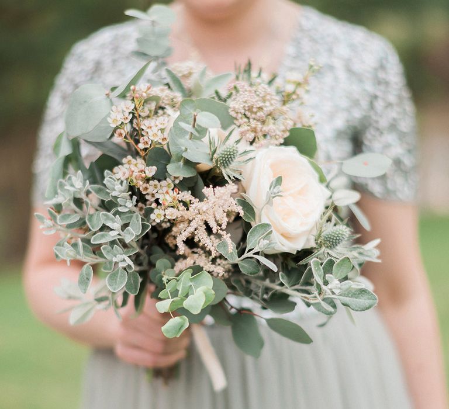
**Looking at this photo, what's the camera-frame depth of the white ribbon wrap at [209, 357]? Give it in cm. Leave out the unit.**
92.9

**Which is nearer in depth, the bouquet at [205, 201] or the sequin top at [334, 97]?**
bouquet

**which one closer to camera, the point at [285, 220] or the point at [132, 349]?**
point at [285, 220]

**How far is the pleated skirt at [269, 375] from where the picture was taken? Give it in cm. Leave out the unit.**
99.1

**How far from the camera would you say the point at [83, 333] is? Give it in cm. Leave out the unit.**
101.7

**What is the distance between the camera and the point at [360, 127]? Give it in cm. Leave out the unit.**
106.0

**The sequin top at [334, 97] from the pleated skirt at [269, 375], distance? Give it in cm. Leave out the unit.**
33.0

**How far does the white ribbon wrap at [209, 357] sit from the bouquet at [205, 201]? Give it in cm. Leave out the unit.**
23.2

